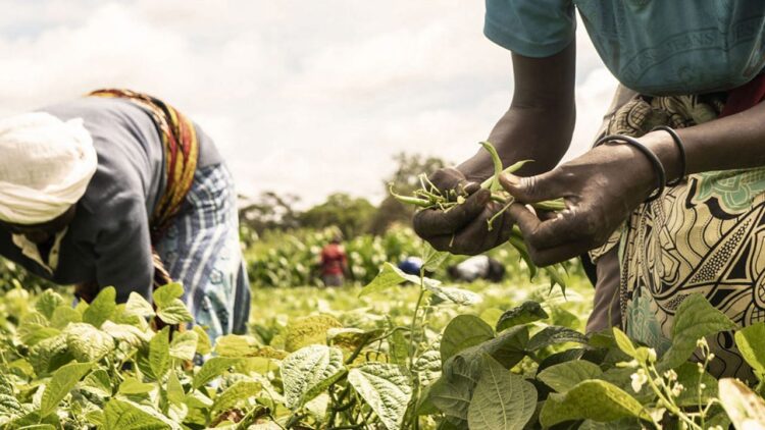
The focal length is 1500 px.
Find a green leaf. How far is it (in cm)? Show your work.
Pixel: (591, 405)
Edge pixels: (542, 408), (639, 401)
Size in pixels = sqrt((639 - 542)^2 + (408 - 401)^2) = 97 px
Real size ≈ 8.5 cm
Distance = focal length * real size / size in pixels = 1500 * 8.5 / 97 = 131.4 cm
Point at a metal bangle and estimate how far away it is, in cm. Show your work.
Pixel: (647, 154)
Edge pixels: (615, 135), (664, 182)
Size in pixels = sqrt((664 - 615)^2 + (182 - 135)^2) = 68 px
Real size ≈ 6.5 cm
Distance = focal length * real size / size in pixels = 1500 * 6.5 / 68 = 143.4 cm
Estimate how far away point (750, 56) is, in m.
1.64
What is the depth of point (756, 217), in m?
1.58
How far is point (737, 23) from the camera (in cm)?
164.0
